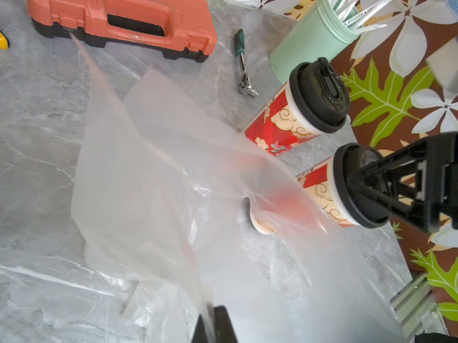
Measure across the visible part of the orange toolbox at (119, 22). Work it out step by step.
True size ≈ 26.1 cm
Edge pixels: (32, 22), (212, 22)
Size in pixels = 212 − 32 = 180 px
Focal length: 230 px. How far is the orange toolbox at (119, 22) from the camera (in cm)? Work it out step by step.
Depth = focal length × true size ÷ size in pixels = 230 × 26.1 ÷ 180 = 33.4 cm
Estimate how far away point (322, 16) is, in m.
0.434
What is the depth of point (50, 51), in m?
0.319
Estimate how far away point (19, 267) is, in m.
0.242
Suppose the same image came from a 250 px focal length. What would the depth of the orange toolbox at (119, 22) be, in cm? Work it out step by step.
Depth = focal length × true size ÷ size in pixels = 250 × 26.1 ÷ 180 = 36.2 cm
